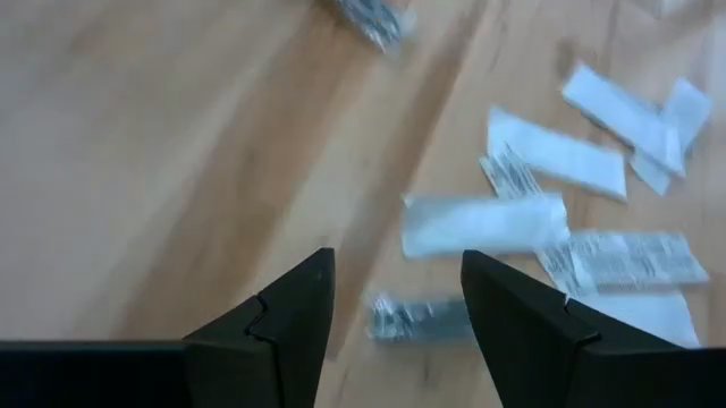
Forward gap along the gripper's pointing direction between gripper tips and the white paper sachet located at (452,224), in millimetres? 63mm in the pointing direction.
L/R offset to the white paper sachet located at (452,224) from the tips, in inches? 1.2in right, approximately.
